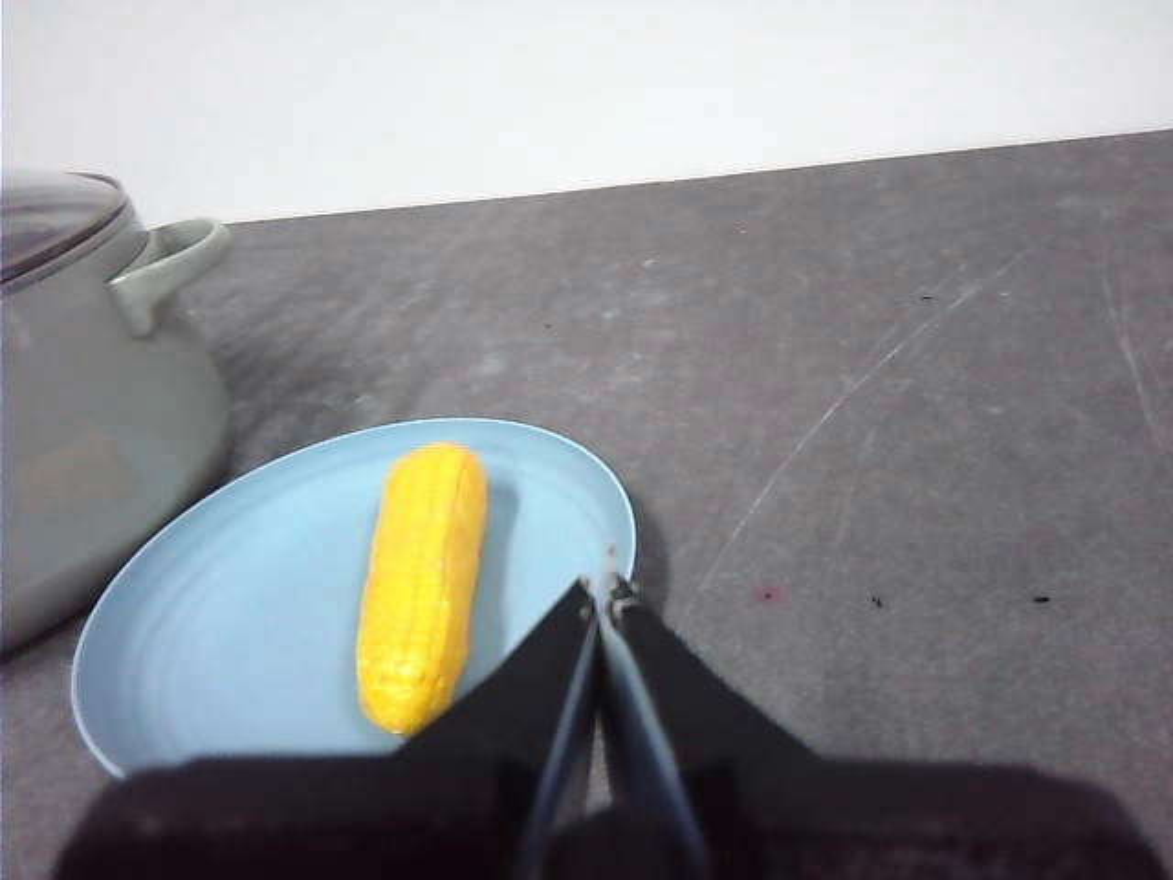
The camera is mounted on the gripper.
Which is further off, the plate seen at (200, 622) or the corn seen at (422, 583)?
the plate
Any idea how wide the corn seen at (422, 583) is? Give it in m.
roughly 0.037 m
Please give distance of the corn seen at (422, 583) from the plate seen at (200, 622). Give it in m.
roughly 0.105 m
